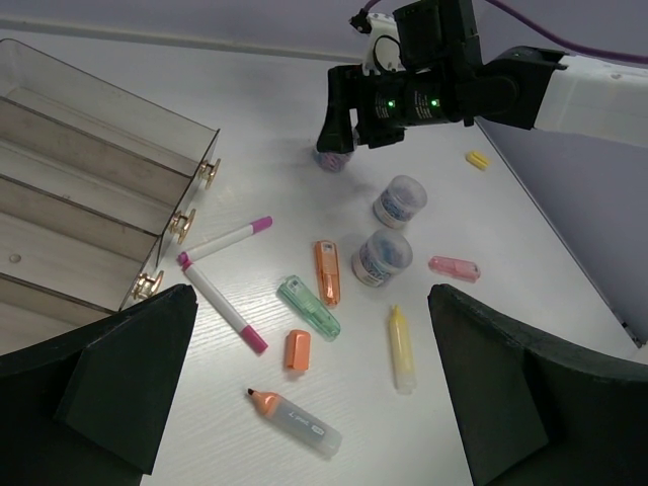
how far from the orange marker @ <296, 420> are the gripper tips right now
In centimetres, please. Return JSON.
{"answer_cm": 26.8}
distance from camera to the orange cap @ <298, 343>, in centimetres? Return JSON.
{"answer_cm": 41.1}
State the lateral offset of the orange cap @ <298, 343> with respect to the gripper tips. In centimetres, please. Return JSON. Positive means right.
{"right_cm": -2.4}
